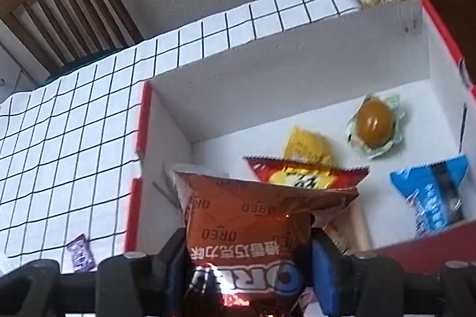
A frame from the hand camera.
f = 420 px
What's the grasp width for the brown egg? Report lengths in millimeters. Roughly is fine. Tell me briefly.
roughly 39 mm
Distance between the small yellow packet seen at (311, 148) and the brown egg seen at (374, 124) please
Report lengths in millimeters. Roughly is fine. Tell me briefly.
Looks like 64 mm.
